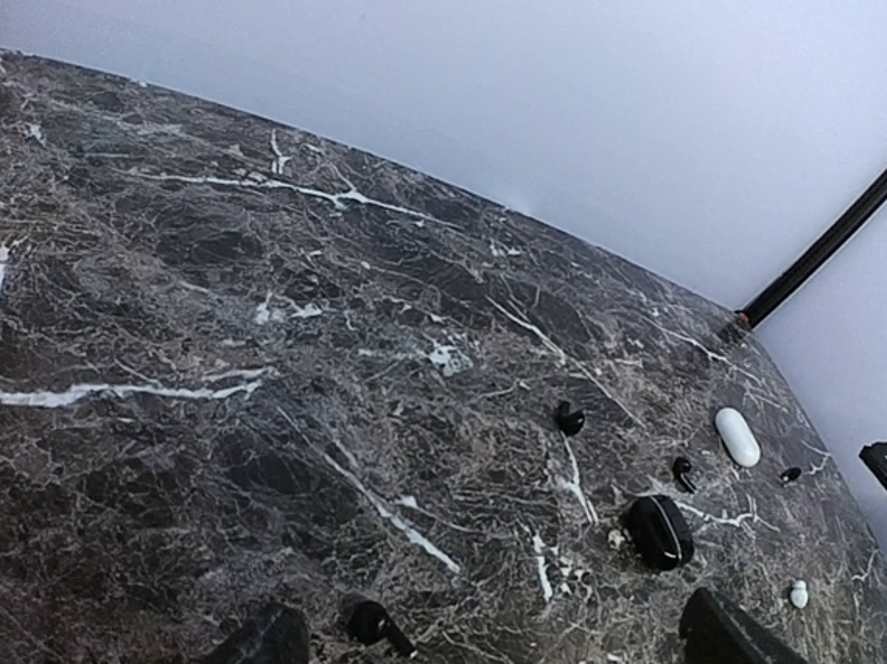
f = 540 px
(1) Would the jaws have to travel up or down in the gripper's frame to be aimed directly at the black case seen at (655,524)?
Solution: down
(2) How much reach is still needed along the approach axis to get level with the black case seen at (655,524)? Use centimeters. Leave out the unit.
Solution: 18.2
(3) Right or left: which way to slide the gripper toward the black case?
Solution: right
